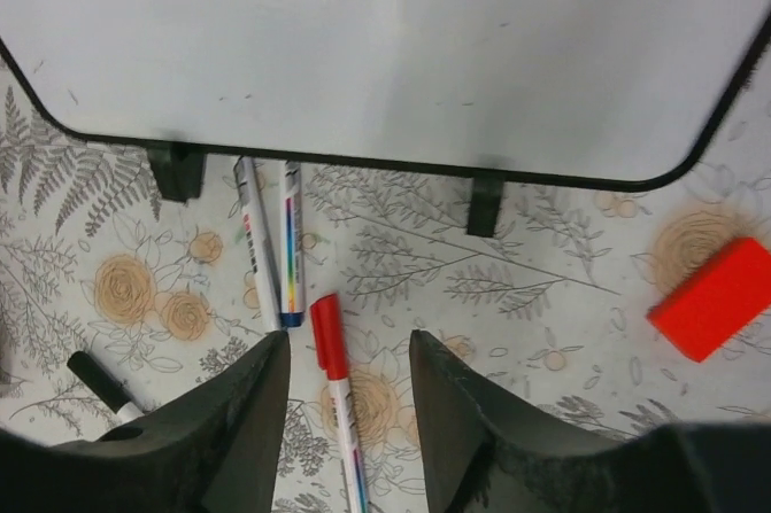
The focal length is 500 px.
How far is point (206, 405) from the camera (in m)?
0.09
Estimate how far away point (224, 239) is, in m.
0.27
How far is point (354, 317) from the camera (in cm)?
25.2
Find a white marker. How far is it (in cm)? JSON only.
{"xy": [254, 218], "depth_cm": 25.4}
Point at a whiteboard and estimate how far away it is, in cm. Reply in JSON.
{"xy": [548, 86], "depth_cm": 17.7}
